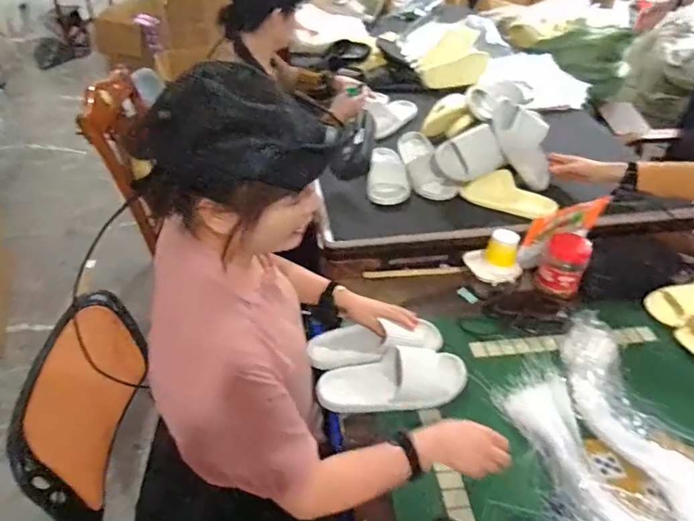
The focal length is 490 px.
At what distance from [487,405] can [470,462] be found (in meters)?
0.180

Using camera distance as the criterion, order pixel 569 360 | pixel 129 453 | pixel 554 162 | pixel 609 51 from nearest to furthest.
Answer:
pixel 569 360
pixel 554 162
pixel 129 453
pixel 609 51

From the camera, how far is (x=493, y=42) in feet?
5.643

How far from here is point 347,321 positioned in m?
1.059

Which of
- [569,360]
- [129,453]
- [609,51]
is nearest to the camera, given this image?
[569,360]

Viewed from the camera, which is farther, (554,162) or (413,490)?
(554,162)

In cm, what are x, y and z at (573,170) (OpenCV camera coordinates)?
(54.3, -21.7, 122.9)

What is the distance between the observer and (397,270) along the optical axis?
1196 mm

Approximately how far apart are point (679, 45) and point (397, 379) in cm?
236.5

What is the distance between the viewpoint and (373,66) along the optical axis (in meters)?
1.724

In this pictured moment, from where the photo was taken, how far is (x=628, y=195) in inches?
45.98

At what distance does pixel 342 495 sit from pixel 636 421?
1.716ft

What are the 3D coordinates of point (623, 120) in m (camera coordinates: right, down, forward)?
(1.103, -0.560, 2.058)

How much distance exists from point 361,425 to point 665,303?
2.257ft

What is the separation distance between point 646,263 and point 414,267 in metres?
0.525

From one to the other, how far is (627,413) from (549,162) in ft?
2.029

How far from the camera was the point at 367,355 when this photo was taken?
0.983m

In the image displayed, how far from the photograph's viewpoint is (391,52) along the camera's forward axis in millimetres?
1758

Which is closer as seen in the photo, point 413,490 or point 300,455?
point 300,455

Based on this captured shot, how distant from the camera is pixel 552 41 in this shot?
6.360ft

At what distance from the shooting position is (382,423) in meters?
0.897

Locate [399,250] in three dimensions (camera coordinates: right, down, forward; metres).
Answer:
(0.124, -0.024, 1.200)
